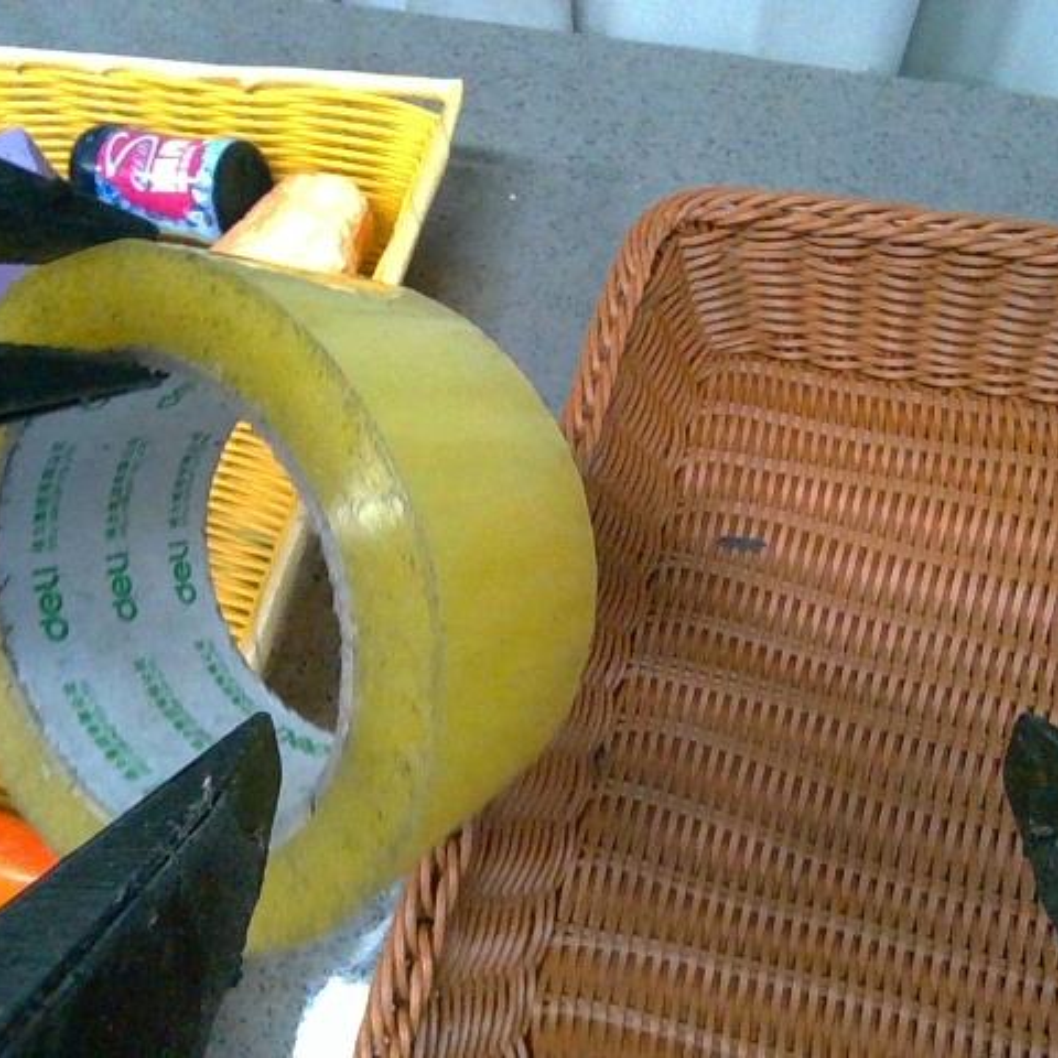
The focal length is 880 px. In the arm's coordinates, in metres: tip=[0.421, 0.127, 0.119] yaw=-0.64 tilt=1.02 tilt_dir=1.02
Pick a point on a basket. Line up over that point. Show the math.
Basket: at (918, 463)
Going straight down, the gripper lands at: (655, 905)
Gap right in the image ≈ 0.104 m
Gap up in the image ≈ 0.152 m
Image right, in the arm's axes = (cos(yaw), sin(yaw)) = (cos(-0.64), sin(-0.64)) = (0.802, -0.597)
Image up, in the arm's axes = (-sin(yaw), cos(yaw)) = (0.597, 0.802)
Move = gap right · image right + gap up · image up = 0.104 · (0.802, -0.597) + 0.152 · (0.597, 0.802) = (0.174, 0.060) m
Goal = tip + move = (0.421, 0.127) + (0.174, 0.060) = (0.595, 0.187) m
Length of the move = √(0.174² + 0.060²) = 0.184 m
Lined up before the move (within 0.02 m)? 0.184 ≥ 0.02, so no
